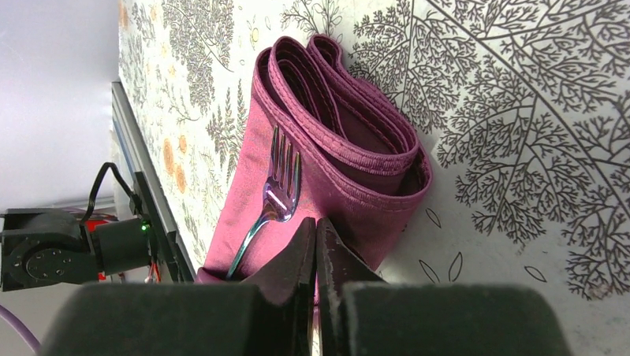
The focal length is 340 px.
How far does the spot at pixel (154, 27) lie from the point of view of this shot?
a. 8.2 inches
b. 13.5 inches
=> b.
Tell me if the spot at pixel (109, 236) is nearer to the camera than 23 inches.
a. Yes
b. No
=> a.
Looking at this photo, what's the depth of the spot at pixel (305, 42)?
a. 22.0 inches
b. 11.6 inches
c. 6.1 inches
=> c.
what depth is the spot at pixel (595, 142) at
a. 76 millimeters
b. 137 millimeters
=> a.
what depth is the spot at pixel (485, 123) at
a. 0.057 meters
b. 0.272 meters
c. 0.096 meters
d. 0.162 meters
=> c.
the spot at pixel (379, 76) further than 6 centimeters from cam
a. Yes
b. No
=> a.
